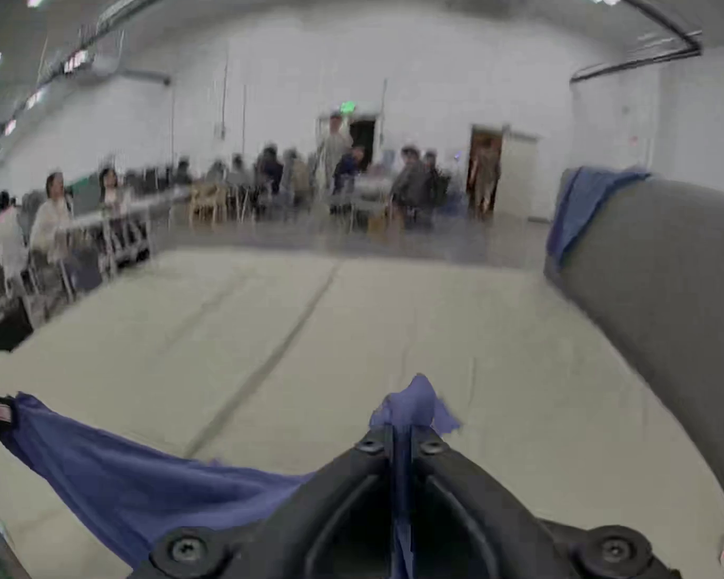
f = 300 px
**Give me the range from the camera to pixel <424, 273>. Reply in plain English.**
Depth: 3.9 ft.

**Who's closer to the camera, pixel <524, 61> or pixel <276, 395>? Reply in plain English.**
Closer: pixel <276, 395>

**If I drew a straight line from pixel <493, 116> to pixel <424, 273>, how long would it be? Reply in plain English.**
Somewhere around 21.9 ft.

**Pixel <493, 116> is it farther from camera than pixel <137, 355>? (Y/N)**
Y.

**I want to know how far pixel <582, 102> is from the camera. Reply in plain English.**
About 16.6 ft from the camera.

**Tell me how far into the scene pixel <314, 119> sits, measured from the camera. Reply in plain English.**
Looks like 21.2 ft.

